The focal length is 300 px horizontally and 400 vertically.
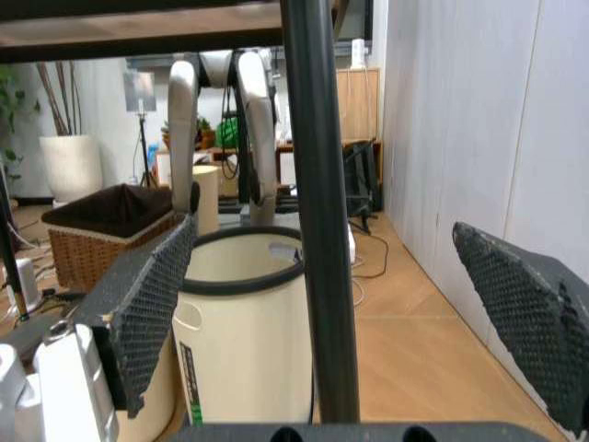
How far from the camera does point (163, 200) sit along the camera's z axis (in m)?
1.322

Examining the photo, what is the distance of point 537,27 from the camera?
0.756m

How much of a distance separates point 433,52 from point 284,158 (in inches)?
51.65

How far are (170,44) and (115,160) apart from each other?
7.175 feet

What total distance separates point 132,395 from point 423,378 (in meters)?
0.938

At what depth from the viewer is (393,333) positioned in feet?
3.394

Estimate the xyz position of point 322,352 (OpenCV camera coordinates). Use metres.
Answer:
(0.030, 0.100, 0.303)

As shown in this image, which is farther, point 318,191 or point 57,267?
point 57,267

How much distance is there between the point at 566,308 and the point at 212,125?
268.5cm

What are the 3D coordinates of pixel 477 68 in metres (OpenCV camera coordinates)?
(0.618, -0.383, 0.996)

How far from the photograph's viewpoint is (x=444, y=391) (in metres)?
0.814

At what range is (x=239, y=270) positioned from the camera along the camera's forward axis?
0.544 meters

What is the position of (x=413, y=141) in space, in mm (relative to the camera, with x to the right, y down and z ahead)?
(635, -314, 1570)

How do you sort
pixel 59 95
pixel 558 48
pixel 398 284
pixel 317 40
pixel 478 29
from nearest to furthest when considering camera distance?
pixel 317 40
pixel 558 48
pixel 478 29
pixel 398 284
pixel 59 95

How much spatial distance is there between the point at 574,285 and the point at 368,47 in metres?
2.464

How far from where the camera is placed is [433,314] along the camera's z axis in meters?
1.119

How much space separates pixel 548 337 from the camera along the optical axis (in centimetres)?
8.1

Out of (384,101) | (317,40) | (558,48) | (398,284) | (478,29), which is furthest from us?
(384,101)

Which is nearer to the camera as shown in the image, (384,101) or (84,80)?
(384,101)

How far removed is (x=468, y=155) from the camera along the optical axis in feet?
3.436

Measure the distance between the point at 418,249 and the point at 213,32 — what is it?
118.5cm

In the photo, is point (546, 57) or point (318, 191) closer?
point (318, 191)

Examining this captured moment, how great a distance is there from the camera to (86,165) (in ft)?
7.902
